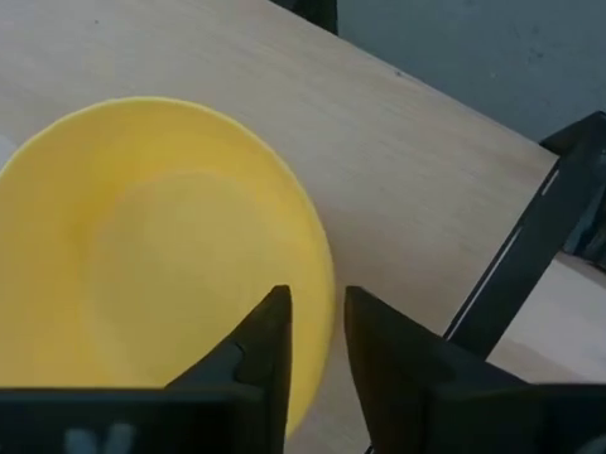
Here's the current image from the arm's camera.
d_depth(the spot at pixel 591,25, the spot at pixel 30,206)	0.984 metres
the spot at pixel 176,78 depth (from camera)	0.168 metres
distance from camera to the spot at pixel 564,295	0.288 metres
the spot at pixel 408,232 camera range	0.156 metres
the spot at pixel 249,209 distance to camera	0.150 metres
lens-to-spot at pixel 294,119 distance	0.162 metres
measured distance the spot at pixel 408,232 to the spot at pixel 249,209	0.060 metres
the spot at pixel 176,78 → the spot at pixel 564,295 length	0.282 metres
